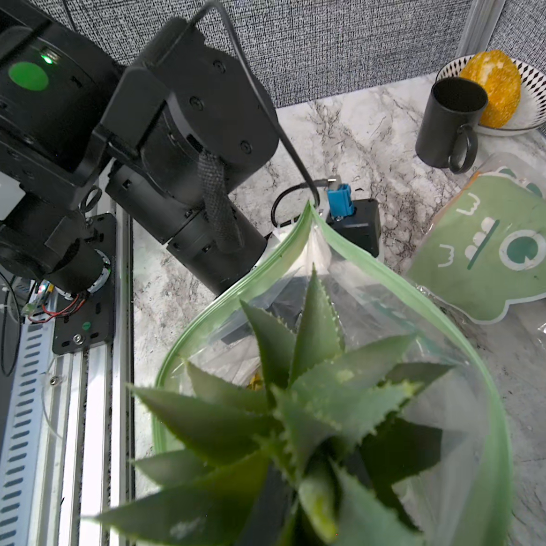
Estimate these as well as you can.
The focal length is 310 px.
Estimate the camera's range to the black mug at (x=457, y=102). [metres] 0.493
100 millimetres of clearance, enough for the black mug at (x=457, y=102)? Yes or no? yes
